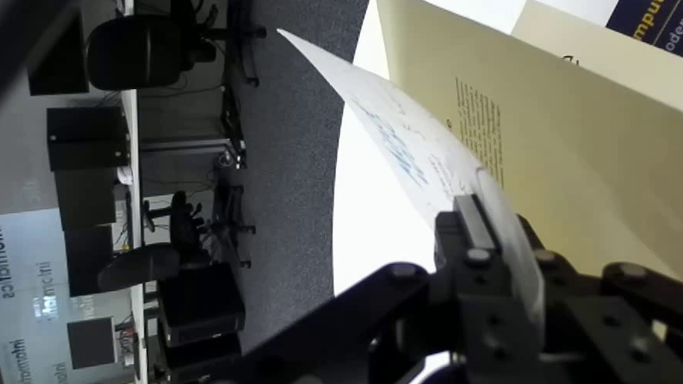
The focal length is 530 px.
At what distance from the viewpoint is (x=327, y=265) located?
2.72 metres

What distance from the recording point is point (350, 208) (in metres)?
0.73

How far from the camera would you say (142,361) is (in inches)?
187.55

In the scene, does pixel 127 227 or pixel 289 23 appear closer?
pixel 289 23

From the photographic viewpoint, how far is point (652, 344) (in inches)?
3.38

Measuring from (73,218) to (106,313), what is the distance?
121.4cm

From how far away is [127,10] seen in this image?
9.638ft

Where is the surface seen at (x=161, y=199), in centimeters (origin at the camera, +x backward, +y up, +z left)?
(-429.7, -5.3, 141.5)

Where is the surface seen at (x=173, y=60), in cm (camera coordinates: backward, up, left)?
(-301.2, 74.5, 93.7)

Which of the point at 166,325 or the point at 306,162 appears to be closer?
the point at 306,162

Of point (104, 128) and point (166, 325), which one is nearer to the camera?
point (104, 128)

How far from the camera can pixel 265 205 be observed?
11.522ft

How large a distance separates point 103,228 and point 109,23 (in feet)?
6.67

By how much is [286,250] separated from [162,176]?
5.417ft

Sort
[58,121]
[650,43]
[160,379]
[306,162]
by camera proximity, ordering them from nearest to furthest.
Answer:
[650,43] < [306,162] < [58,121] < [160,379]

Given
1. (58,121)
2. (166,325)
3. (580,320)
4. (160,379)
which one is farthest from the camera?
(160,379)

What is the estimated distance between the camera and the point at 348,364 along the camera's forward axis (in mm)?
99

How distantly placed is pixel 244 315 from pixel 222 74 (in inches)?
74.70

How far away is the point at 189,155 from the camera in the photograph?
14.254 feet

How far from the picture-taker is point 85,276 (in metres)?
4.32

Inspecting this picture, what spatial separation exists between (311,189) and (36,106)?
2.11 meters

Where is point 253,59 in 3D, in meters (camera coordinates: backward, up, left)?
(-3.434, 0.862, 0.564)

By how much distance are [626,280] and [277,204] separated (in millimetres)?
3232
